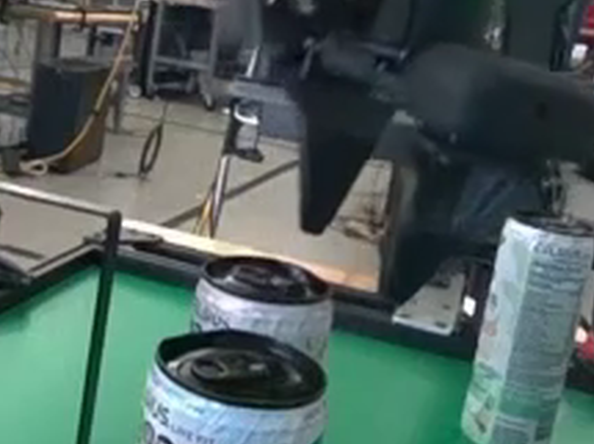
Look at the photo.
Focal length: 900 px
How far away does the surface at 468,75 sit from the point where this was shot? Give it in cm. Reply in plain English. The camera sees the surface at 468,75 at a depth of 29.2 cm.
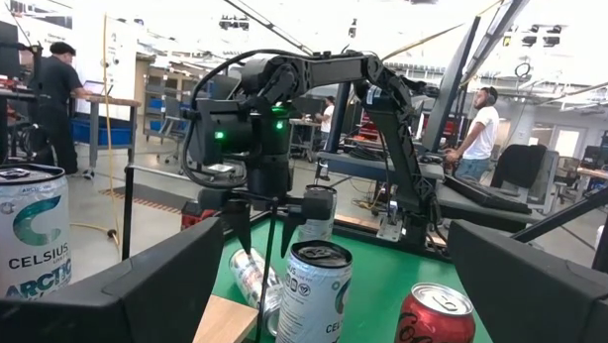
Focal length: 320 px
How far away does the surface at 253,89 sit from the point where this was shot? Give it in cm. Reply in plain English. The camera sees the surface at 253,89 at a depth of 40.6 cm.
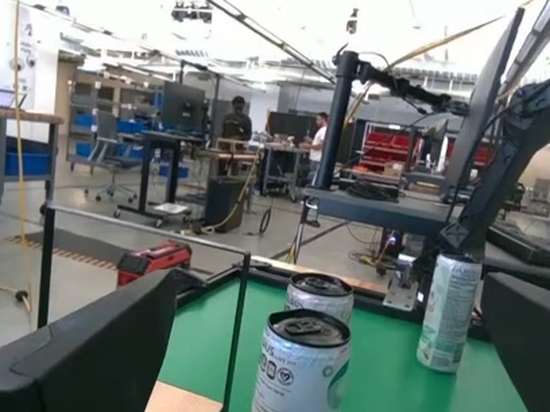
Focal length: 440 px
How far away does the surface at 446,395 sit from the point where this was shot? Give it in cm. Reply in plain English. The camera sees the surface at 446,395 at a depth of 50.6 cm.
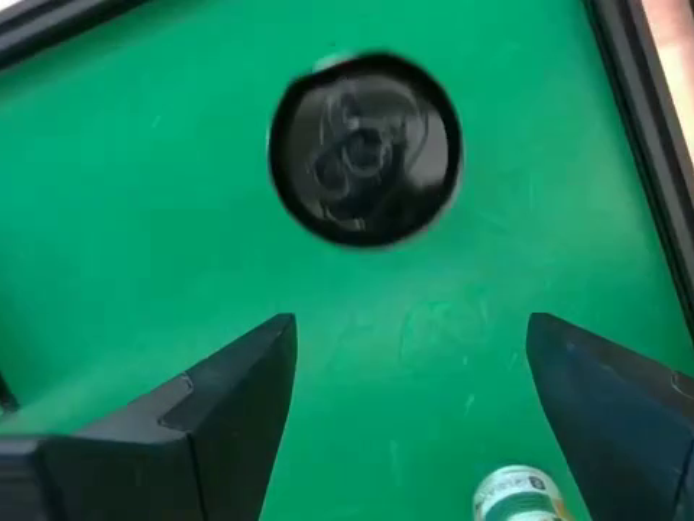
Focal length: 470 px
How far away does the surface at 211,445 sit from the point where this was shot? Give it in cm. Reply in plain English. The camera sees the surface at 211,445 at a depth of 6.2 cm.
